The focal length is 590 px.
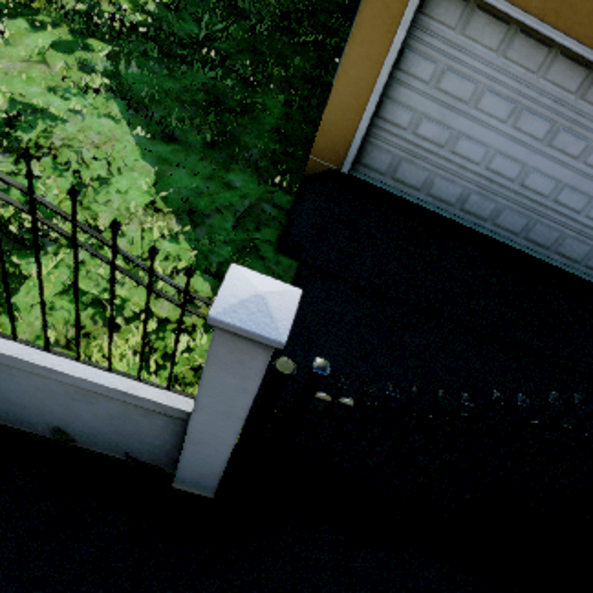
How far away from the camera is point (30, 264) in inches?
243

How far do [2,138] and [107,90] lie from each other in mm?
1500

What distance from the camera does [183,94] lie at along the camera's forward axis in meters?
8.43

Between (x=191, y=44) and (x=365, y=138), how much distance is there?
10.3 ft

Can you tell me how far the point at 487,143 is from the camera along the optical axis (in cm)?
706

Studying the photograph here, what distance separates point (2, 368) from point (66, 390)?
0.43m

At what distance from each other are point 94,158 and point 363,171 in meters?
3.10

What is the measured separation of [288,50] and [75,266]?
743 centimetres

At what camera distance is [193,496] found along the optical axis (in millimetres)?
5101

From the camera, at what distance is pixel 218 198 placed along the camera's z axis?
24.2 feet

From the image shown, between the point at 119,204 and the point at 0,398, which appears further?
the point at 119,204

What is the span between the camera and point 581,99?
21.0ft

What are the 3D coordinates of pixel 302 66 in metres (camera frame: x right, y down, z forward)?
(0.23, -3.44, 9.67)

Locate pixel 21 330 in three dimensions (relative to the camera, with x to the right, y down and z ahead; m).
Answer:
(-2.34, 0.36, 5.72)

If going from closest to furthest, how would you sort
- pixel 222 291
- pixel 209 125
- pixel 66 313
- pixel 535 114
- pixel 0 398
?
pixel 222 291 < pixel 0 398 < pixel 66 313 < pixel 535 114 < pixel 209 125

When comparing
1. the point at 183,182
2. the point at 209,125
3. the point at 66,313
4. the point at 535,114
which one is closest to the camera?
the point at 66,313

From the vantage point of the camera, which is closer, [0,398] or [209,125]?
[0,398]

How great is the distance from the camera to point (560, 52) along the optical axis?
6144 mm

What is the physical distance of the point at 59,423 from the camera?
16.3 ft

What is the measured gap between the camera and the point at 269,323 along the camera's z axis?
3.33 metres

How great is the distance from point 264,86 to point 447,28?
3.40 meters

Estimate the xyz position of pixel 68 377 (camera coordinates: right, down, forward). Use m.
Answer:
(-1.52, 0.60, 4.38)
